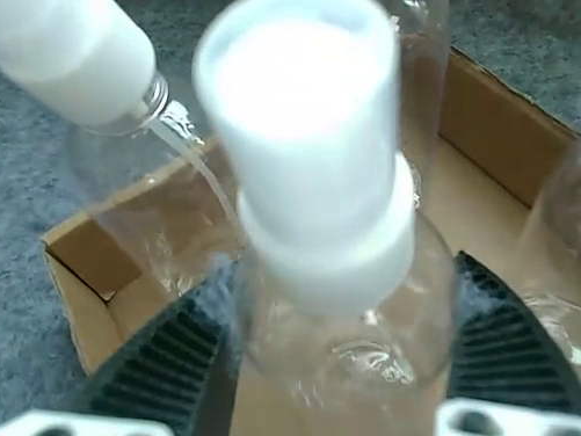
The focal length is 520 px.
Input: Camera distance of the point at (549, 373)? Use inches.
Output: ~3.4 inches.
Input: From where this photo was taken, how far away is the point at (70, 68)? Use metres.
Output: ~0.087 metres.
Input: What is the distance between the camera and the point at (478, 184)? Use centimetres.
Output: ~20.1 centimetres.
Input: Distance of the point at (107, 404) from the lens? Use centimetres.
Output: ~8.4 centimetres.
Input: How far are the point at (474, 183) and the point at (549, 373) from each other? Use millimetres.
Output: ~125 millimetres.
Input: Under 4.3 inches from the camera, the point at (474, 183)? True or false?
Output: False.
